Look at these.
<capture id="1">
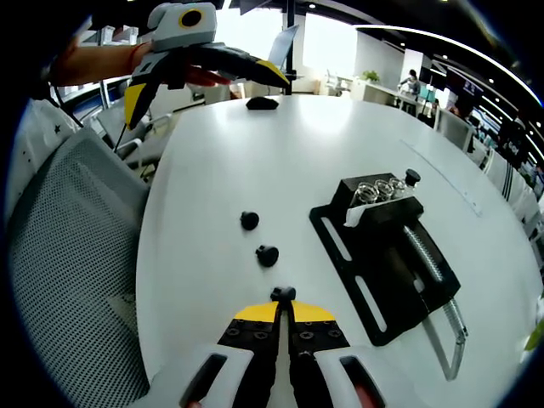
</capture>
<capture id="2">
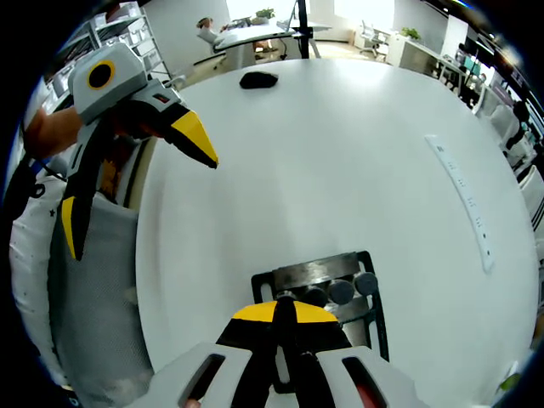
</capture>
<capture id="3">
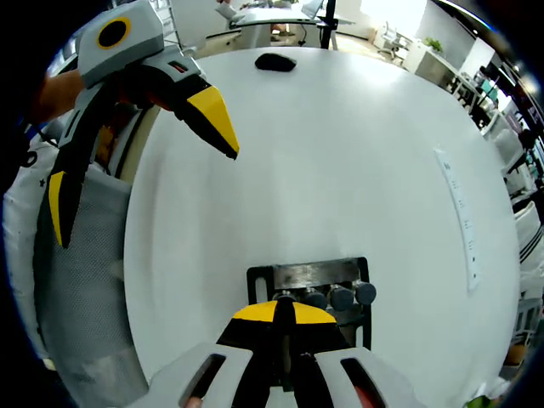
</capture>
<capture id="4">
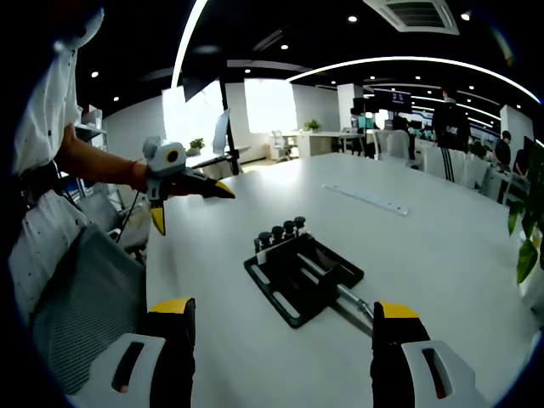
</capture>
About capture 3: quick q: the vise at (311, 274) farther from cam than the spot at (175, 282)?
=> no
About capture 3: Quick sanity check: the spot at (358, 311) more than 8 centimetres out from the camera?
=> yes
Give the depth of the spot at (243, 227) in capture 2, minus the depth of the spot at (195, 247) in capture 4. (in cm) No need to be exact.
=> -14 centimetres
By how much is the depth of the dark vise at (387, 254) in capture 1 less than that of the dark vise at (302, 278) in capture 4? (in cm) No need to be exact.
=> 12 centimetres
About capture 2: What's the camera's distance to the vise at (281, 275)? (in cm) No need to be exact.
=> 15 centimetres
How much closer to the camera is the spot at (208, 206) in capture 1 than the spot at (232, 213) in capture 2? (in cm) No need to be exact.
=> 3 centimetres
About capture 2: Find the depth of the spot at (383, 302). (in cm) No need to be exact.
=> 17 centimetres
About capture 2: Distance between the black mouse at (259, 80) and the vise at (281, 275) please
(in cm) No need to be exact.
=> 43 centimetres
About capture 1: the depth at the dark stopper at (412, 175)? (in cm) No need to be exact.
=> 14 centimetres
